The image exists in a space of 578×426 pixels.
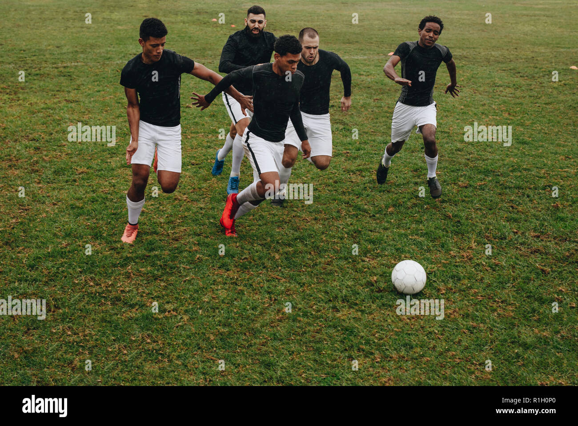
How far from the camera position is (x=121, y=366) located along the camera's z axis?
14.8ft

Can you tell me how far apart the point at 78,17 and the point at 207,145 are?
16.6 m

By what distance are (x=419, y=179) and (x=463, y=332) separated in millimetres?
3846

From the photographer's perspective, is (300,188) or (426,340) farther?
(300,188)

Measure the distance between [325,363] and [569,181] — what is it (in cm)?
607

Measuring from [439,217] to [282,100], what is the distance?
294 cm

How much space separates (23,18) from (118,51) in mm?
8151

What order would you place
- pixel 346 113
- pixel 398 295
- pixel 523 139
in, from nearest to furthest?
pixel 398 295 → pixel 523 139 → pixel 346 113

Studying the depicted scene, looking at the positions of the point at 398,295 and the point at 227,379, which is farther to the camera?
the point at 398,295

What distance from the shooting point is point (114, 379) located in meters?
4.38

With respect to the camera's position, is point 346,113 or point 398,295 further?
point 346,113

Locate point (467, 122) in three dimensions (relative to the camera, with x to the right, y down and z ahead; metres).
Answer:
(4.16, -2.11, 11.29)

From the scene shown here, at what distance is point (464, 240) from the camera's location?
6.64 metres

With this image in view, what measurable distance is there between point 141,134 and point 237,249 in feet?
6.27

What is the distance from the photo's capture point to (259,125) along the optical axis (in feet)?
21.0

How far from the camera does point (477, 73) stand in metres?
15.3

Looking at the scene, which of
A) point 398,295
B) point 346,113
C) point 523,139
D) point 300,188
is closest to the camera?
point 398,295

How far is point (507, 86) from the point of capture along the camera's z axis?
46.1 feet

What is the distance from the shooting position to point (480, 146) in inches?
386

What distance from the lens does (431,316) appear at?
5.25 meters

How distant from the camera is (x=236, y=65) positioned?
7.23m

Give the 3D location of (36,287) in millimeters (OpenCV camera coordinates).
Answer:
(-2870, 842, 5523)

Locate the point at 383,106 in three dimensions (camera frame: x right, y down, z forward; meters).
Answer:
(2.45, -2.76, 12.55)
